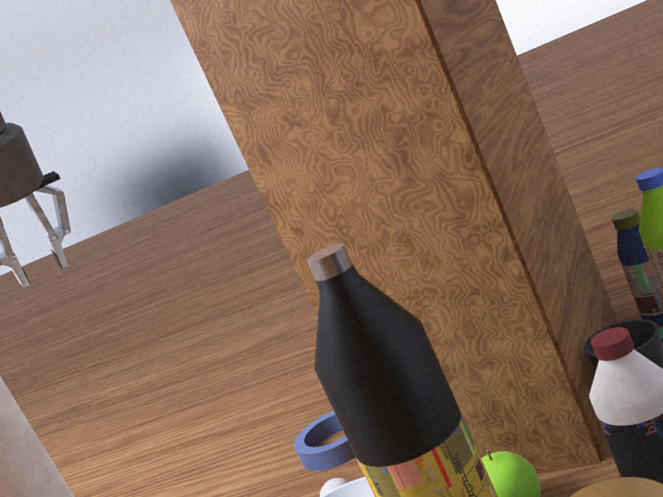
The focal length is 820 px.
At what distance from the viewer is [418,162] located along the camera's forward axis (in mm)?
711

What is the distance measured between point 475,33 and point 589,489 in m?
0.462

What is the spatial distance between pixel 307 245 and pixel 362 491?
0.253m

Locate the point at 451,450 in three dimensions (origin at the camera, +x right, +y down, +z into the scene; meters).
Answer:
(0.087, 0.147, 0.594)

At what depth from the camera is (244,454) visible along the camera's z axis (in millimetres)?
1120

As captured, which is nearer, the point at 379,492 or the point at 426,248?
the point at 379,492

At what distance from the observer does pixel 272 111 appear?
2.431 feet

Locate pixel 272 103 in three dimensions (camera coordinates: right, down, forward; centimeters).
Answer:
(-5.4, -13.1, 73.8)

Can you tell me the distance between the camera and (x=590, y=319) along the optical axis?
34.94 inches

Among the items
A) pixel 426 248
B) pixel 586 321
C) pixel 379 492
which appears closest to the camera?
pixel 379 492

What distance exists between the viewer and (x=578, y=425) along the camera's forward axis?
749 mm

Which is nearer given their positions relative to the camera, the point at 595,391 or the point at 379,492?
the point at 379,492

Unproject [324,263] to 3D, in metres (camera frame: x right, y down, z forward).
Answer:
(-0.005, 0.011, 0.583)

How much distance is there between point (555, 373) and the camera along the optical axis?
2.424 feet

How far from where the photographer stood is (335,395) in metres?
0.592

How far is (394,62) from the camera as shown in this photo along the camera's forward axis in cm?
68.7

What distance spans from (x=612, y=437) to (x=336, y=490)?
11.42 inches

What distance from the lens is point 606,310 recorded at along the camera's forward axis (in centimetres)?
98.5

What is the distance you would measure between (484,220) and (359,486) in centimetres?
30.1

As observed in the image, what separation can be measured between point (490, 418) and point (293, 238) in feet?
0.835

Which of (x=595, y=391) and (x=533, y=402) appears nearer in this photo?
(x=595, y=391)

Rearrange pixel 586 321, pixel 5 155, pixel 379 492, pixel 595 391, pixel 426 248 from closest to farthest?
pixel 379 492
pixel 595 391
pixel 426 248
pixel 5 155
pixel 586 321

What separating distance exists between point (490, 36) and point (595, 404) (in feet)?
1.347
